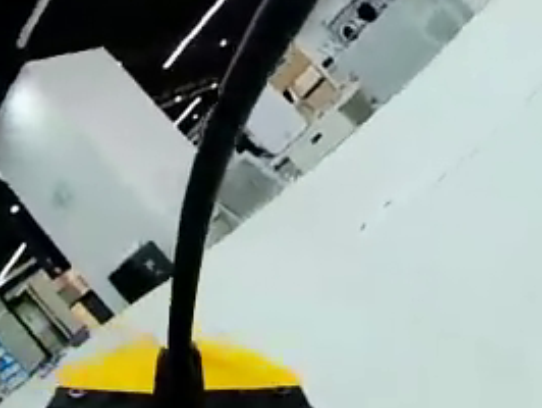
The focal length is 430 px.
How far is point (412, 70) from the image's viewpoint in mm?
1338

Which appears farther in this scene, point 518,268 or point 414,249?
point 414,249

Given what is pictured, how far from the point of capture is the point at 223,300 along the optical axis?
62.8cm

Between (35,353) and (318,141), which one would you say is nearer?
(318,141)

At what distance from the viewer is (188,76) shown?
514.2 centimetres

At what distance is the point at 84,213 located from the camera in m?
2.973

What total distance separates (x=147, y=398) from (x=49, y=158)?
3.256 metres

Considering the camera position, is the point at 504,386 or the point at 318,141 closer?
the point at 504,386

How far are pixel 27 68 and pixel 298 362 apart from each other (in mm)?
3167

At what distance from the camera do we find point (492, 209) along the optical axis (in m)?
0.263

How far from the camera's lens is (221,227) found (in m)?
3.066

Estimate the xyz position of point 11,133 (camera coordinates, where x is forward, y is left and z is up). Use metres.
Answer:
(2.918, 2.036, 0.512)

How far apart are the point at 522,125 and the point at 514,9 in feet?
1.332

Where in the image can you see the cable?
(221,125)

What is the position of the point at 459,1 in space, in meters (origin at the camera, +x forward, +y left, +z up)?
(1.214, -0.658, 0.620)

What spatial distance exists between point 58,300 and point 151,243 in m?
2.596

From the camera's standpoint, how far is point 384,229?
0.395 meters

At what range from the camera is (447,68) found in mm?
707
